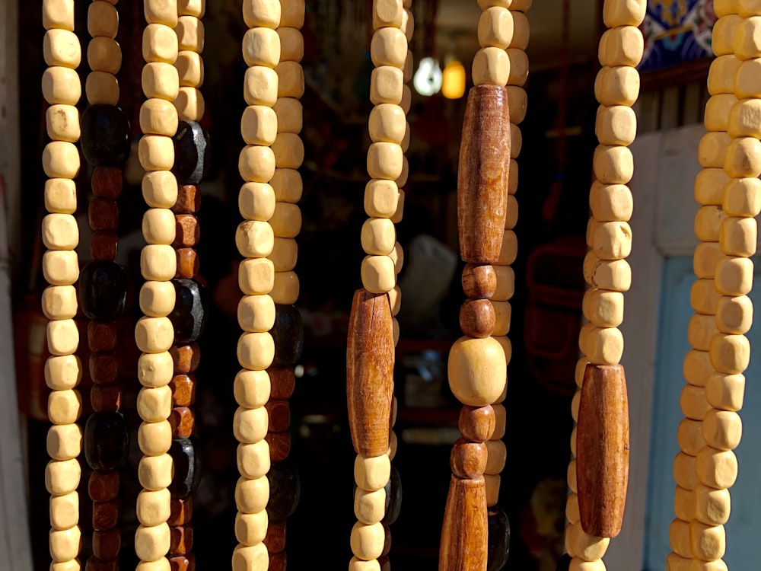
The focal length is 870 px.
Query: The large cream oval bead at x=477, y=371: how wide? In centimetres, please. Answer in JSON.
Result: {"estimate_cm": 1.3}
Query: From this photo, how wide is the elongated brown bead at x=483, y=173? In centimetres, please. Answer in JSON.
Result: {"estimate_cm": 1.1}
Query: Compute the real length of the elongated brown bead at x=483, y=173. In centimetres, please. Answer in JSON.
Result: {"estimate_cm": 4.0}
